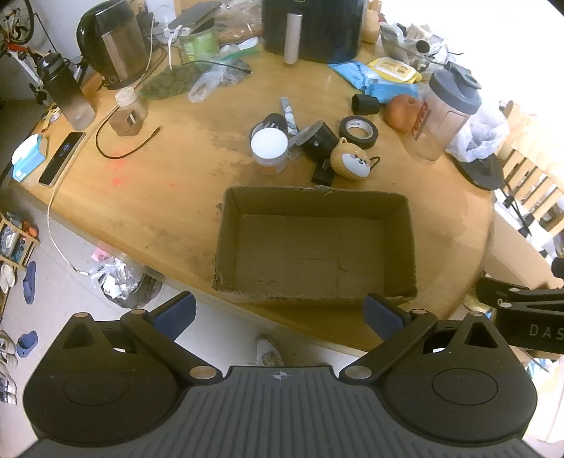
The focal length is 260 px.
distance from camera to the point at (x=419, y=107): 403 mm
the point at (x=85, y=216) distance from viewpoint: 390 mm
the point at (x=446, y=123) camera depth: 324 mm
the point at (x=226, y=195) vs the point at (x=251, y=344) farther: The point at (x=251, y=344)
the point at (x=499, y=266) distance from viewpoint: 483 mm
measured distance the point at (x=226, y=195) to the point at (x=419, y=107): 392 mm
